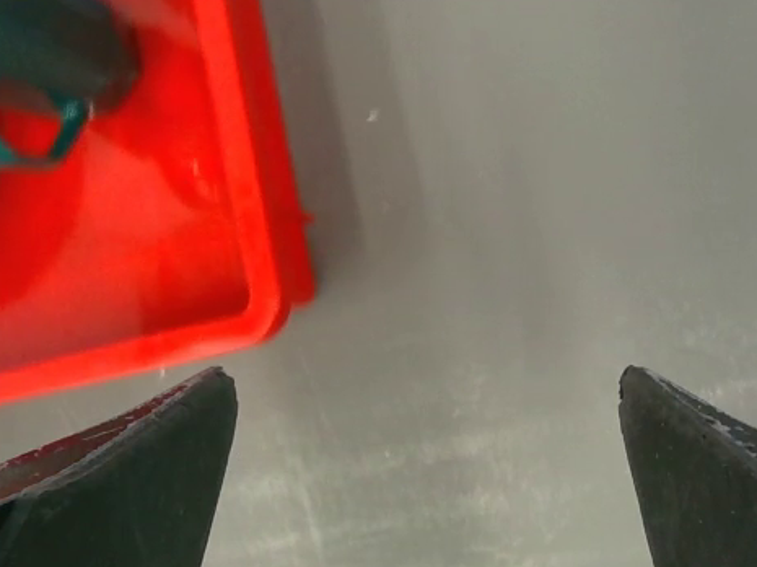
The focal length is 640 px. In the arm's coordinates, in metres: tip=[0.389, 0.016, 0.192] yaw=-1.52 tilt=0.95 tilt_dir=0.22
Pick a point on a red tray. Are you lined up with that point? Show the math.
Red tray: at (148, 254)
Going straight down, the gripper lands at: (515, 355)
Error right in the image ≈ -0.207 m
Error up in the image ≈ 0.054 m
Image right, in the arm's axes = (cos(yaw), sin(yaw)) = (cos(-1.52), sin(-1.52)) = (0.051, -0.999)
Image up, in the arm's axes = (-sin(yaw), cos(yaw)) = (0.999, 0.051)
Move = error right × image right + error up × image up = -0.207 × (0.051, -0.999) + 0.054 × (0.999, 0.051) = (0.043, 0.210) m
Target = tip + move = (0.389, 0.016) + (0.043, 0.210) = (0.432, 0.226) m
Length of the move = √(0.043² + 0.210²) = 0.214 m
Lined up (within 0.02 m)? 0.214 ≥ 0.02, so no
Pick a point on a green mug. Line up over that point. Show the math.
Green mug: at (41, 48)
Going straight down, the gripper lands at: (515, 355)
Error right in the image ≈ -0.203 m
Error up in the image ≈ 0.138 m
Image right, in the arm's axes = (cos(yaw), sin(yaw)) = (cos(-1.52), sin(-1.52)) = (0.051, -0.999)
Image up, in the arm's axes = (-sin(yaw), cos(yaw)) = (0.999, 0.051)
Move = error right × image right + error up × image up = -0.203 × (0.051, -0.999) + 0.138 × (0.999, 0.051) = (0.128, 0.210) m
Target = tip + move = (0.389, 0.016) + (0.128, 0.210) = (0.517, 0.226) m
Length of the move = √(0.128² + 0.210²) = 0.246 m
Lined up before moving (within 0.02 m)? 0.246 ≥ 0.02, so no
